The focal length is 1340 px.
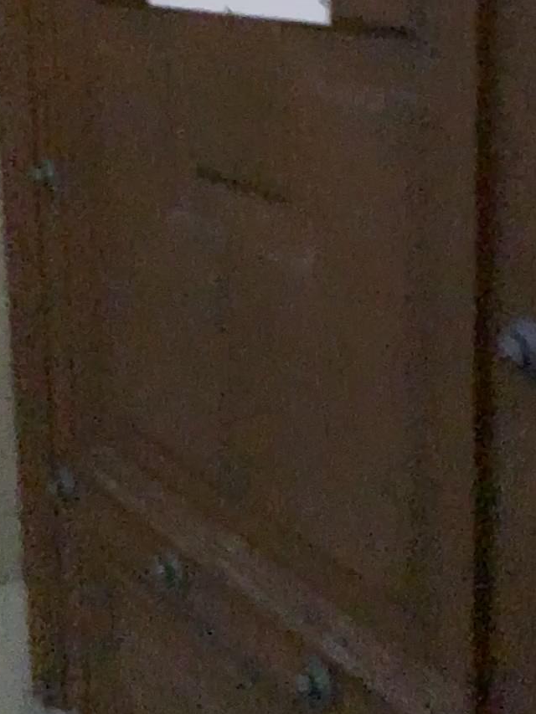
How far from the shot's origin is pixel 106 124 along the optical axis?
6.42 feet

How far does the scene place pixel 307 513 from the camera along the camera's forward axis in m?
1.69

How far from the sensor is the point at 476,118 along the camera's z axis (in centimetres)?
125

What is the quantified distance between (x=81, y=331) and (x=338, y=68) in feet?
2.74

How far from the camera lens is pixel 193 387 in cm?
188

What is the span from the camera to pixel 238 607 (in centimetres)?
188

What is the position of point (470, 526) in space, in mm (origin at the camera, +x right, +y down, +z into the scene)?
(212, 175, 1417)

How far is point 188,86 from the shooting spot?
174 cm

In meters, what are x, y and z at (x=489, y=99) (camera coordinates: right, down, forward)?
(0.21, -0.24, 1.24)

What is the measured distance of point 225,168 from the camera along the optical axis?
1.70 m

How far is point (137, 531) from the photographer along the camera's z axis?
211 centimetres

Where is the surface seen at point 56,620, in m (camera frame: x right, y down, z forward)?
(-0.36, 0.45, 2.44)

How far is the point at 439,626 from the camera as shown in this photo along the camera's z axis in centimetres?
150
